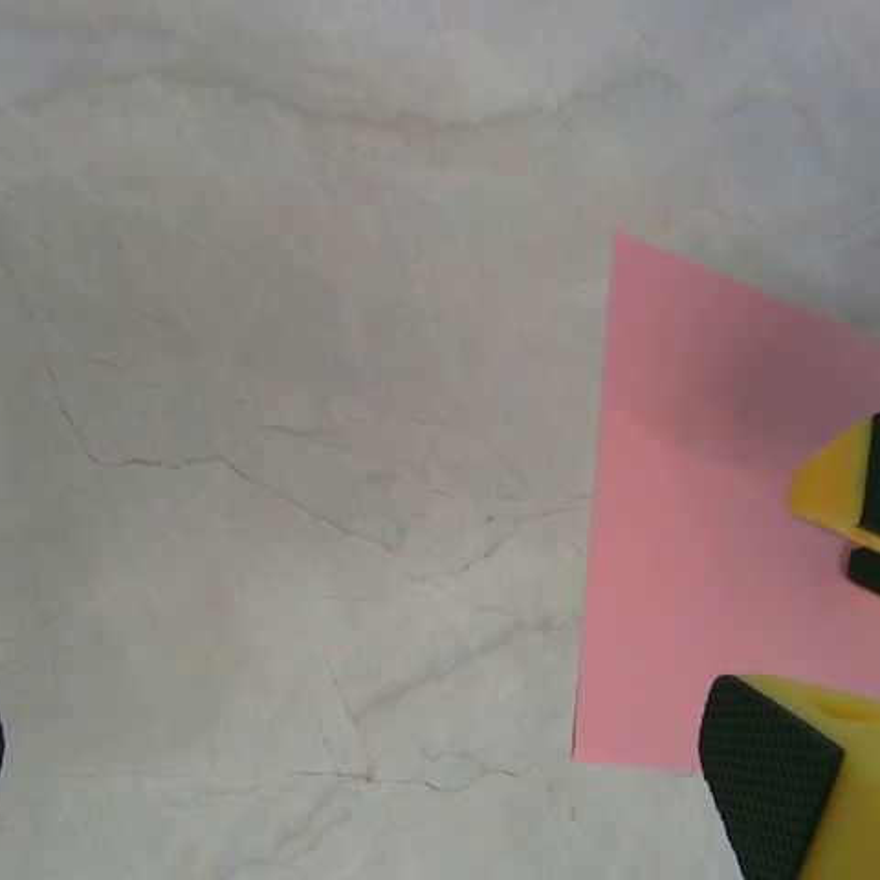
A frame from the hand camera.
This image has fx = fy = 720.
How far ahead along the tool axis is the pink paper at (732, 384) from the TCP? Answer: About 206 millimetres.
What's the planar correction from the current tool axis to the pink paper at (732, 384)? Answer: 160 millimetres right, then 35 millimetres down.
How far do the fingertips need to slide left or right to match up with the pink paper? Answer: 160 millimetres right.
